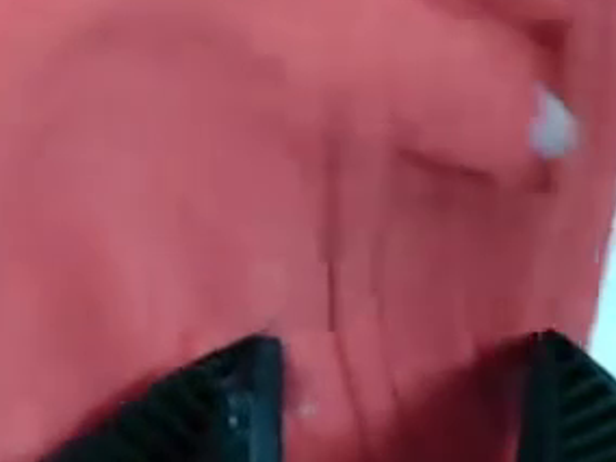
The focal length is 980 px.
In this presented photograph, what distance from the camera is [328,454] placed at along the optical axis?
138 millimetres

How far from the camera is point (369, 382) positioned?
13.5 cm

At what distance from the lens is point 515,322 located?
0.429ft

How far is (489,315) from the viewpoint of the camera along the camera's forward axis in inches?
5.16

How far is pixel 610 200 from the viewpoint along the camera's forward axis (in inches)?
4.98

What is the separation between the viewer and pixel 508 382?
134mm

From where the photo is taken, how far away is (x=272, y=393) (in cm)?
12.6

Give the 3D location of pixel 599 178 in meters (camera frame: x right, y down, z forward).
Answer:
(0.037, -0.007, 0.125)

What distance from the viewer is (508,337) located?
132 millimetres

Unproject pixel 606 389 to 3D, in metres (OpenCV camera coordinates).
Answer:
(0.035, 0.019, 0.115)

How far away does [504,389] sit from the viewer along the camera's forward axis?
0.134 metres
